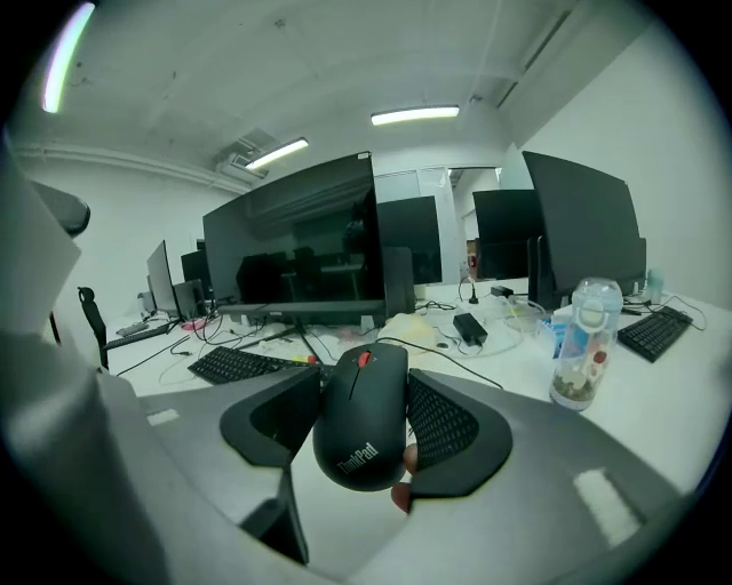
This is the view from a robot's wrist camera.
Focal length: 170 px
camera-to-computer mouse distance (feet): 0.2
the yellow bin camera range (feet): Not in view.
